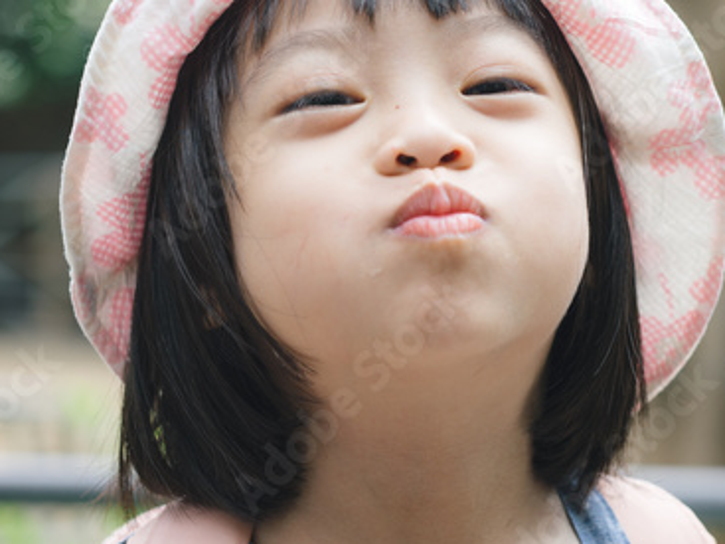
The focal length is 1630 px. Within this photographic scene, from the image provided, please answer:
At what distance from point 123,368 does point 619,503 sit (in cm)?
37

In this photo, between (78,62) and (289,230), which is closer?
(289,230)

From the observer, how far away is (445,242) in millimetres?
906

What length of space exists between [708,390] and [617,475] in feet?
9.60

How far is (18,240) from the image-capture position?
12.0 m

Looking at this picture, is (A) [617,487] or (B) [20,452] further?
(B) [20,452]

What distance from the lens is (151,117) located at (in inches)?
41.4

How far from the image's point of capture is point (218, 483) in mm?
1075

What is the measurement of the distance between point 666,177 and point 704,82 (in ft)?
0.24

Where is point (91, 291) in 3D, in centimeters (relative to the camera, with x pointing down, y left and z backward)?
(1, 18, -113)

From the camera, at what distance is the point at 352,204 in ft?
3.02

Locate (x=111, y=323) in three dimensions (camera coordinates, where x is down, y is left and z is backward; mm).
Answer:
(35, 172, -1137)

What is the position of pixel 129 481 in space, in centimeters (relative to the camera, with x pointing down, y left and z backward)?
(14, 16, -114)

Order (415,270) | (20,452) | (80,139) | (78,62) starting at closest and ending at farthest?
(415,270), (80,139), (20,452), (78,62)

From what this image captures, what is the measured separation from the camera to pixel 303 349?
0.99 meters

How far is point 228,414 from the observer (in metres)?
1.06

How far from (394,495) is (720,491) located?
0.85m

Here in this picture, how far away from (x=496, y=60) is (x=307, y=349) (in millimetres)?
210

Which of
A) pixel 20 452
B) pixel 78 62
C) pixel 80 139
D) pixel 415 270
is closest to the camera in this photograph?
pixel 415 270

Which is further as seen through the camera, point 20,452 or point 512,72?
point 20,452

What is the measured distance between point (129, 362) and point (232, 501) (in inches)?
4.6

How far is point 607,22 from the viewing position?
1.05m

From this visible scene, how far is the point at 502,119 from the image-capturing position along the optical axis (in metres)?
0.98
